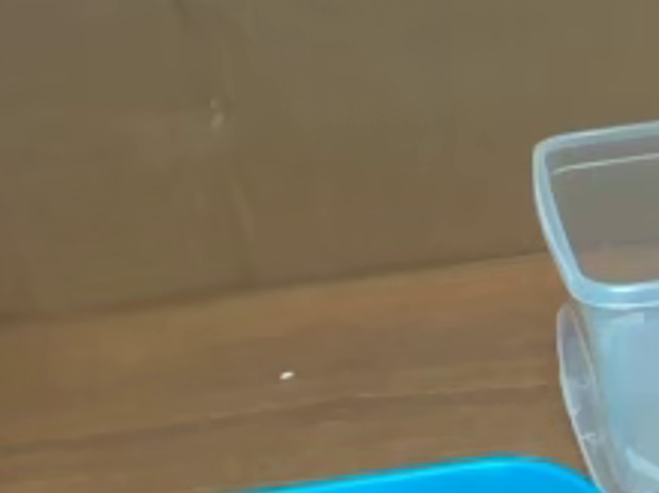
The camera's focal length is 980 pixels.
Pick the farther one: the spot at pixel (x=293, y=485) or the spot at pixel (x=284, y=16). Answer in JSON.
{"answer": "spot at pixel (x=284, y=16)"}
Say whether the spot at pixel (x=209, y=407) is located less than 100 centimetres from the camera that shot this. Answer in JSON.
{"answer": true}
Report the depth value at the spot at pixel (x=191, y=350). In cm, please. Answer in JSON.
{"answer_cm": 59.0}
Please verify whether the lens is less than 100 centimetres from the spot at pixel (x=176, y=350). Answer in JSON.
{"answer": true}
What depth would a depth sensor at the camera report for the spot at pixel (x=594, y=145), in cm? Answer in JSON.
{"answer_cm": 46.9}
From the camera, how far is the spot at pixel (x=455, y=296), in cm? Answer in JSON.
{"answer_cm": 58.9}
